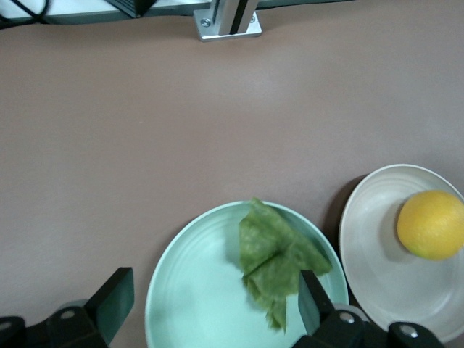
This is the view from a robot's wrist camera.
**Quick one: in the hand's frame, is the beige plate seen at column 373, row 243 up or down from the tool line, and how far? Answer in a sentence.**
It's 32 mm down in the gripper's frame.

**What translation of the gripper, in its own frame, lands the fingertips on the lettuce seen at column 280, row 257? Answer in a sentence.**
It's 56 mm right, 29 mm down and 116 mm forward in the gripper's frame.

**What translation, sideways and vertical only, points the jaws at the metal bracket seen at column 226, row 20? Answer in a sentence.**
That's 1 mm right and 228 mm up.

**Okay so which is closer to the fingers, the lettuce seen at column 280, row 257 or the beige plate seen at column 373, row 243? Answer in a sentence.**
The lettuce sits closer.

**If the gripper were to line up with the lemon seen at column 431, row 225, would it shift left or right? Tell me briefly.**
Should be right.

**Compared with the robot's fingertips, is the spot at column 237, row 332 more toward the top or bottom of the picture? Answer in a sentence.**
The spot at column 237, row 332 is closer to the bottom edge than the robot's fingertips.

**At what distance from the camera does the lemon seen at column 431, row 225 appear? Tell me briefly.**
303 mm or so.

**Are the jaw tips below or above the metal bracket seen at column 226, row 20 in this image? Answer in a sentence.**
In the image, the jaw tips are below the metal bracket seen at column 226, row 20.

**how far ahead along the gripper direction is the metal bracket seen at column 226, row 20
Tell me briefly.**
Around 178 mm to go.

